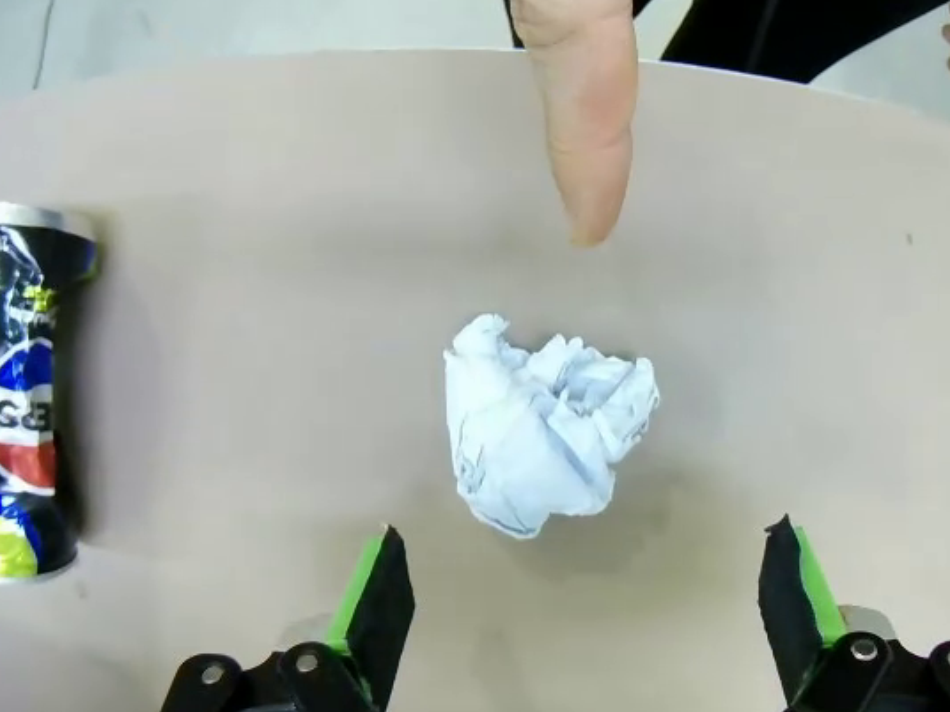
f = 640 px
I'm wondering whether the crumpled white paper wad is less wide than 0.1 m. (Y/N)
Y
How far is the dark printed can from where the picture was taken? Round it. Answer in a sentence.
The scene depth at the dark printed can is 0.14 m.
